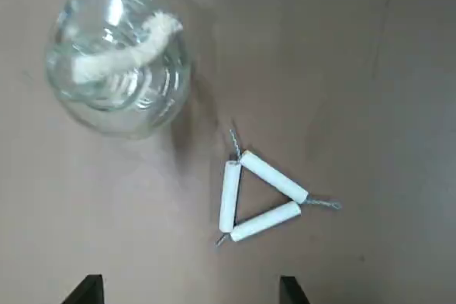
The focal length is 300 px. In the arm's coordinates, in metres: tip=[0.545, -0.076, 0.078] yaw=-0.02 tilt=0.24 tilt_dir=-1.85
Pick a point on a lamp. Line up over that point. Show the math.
Lamp: at (119, 70)
Where the gripper would land: (207, 210)
Error right in the picture ≈ -0.028 m
Error up in the picture ≈ 0.102 m
Picture right, in the arm's axes = (cos(yaw), sin(yaw)) = (cos(-0.02), sin(-0.02)) = (1.000, -0.020)
Picture up, in the arm's axes = (-sin(yaw), cos(yaw)) = (0.020, 1.000)
Move = error right * picture right + error up * picture up = -0.028 * (1.000, -0.020) + 0.102 * (0.020, 1.000) = (-0.026, 0.103) m
Goal = tip + move = (0.545, -0.076) + (-0.026, 0.103) = (0.519, 0.027) m
Length of the move = sqrt((-0.026)^2 + 0.103^2) = 0.106 m
Lined up before the move (within 0.02 m)? 0.106 >= 0.02, so no
